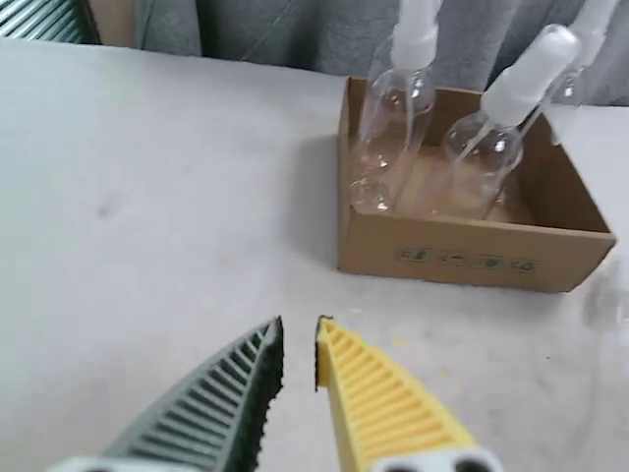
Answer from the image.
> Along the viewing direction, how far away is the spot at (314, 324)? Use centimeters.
Roughly 24.7 cm.
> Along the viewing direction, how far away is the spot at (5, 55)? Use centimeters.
Roughly 39.7 cm.
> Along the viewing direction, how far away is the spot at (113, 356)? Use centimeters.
Roughly 22.2 cm.
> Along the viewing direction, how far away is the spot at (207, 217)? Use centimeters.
Roughly 29.4 cm.
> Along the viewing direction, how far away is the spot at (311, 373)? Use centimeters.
Roughly 22.7 cm.
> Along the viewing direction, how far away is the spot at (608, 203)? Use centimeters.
Roughly 35.5 cm.
